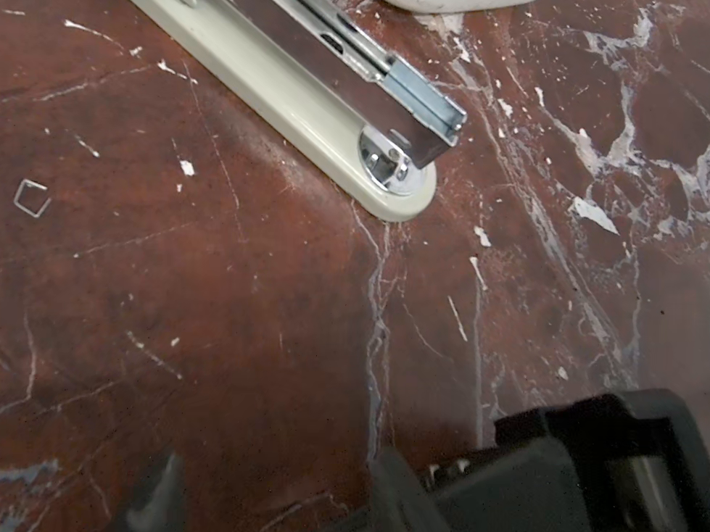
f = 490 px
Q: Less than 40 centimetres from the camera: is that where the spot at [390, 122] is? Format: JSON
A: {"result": true}
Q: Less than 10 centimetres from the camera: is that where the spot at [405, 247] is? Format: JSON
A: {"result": false}
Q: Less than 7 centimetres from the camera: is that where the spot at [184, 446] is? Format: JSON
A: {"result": false}
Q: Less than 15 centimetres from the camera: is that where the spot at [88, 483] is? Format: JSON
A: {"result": true}
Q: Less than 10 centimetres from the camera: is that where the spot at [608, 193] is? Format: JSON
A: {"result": false}
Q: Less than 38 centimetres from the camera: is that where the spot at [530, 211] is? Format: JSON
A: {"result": true}
